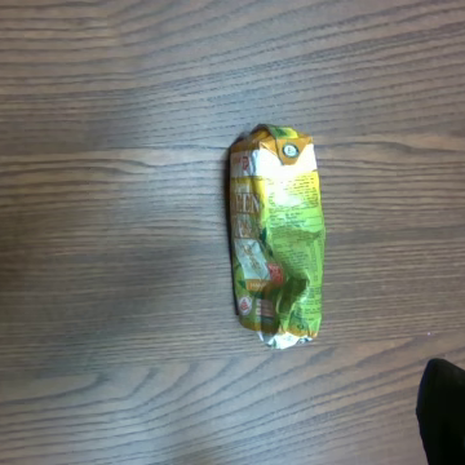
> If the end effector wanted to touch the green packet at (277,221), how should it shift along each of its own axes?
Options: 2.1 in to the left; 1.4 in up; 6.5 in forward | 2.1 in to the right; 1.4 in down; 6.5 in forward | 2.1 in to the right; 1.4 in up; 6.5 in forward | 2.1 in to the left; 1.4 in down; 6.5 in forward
2.1 in to the right; 1.4 in down; 6.5 in forward
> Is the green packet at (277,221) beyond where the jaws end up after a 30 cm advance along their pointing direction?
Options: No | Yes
No
